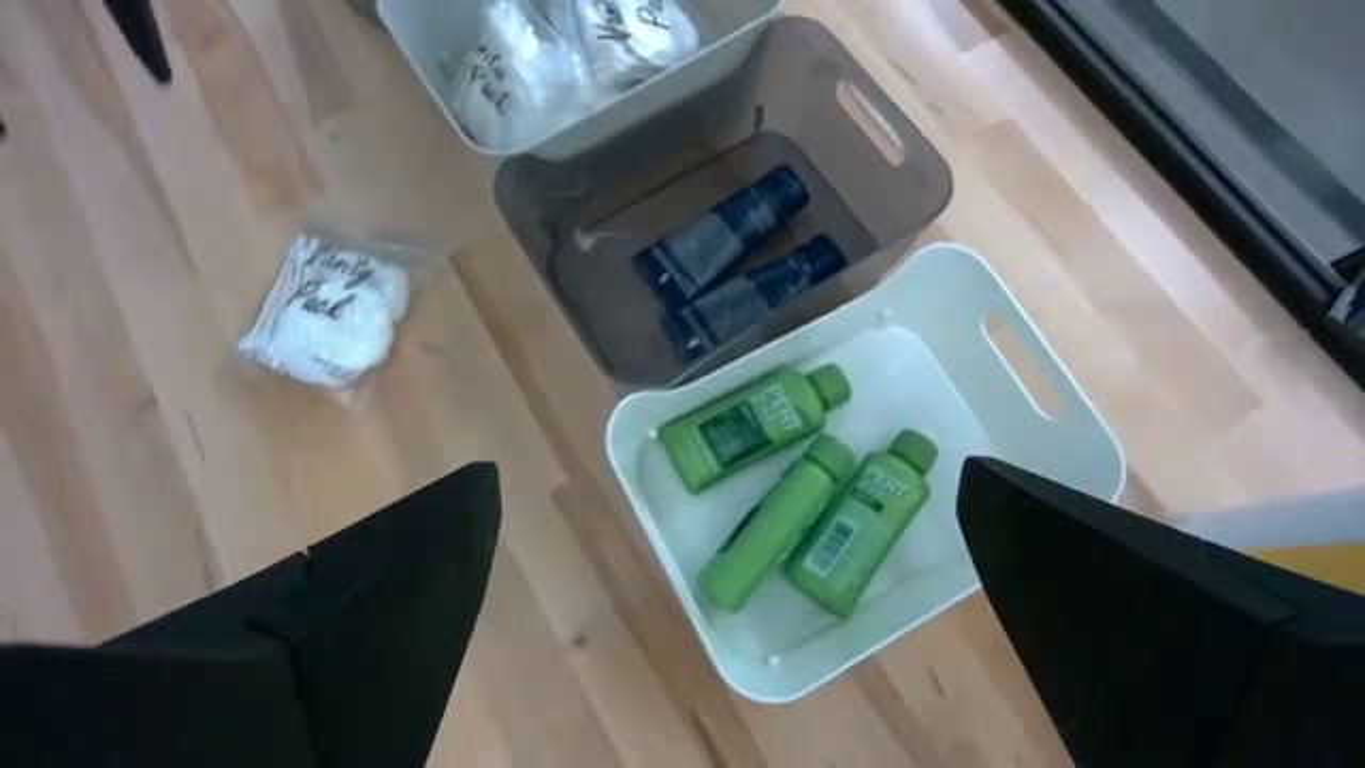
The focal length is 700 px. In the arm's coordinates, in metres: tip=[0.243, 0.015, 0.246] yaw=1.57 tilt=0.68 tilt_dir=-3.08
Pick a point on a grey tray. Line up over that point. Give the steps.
Grey tray: pixel (726, 203)
Going straight down, the gripper lands at: (729, 574)
Gap right in the picture ~ 0.003 m
Gap up in the picture ~ 0.203 m
Picture right, in the arm's axes = (cos(yaw), sin(yaw)) = (cos(1.57), sin(1.57)) = (0.001, 1.000)
Picture up, in the arm's axes = (-sin(yaw), cos(yaw)) = (-1.000, 0.001)
Move = gap right * picture right + gap up * picture up = 0.003 * (0.001, 1.000) + 0.203 * (-1.000, 0.001) = (-0.203, 0.003) m
New position = tip + move = (0.243, 0.015) + (-0.203, 0.003) = (0.040, 0.018) m
Length of the move = sqrt((-0.203)**2 + 0.003**2) = 0.203 m
Lined up before moving (within 0.02 m)? 0.203 >= 0.02, so no
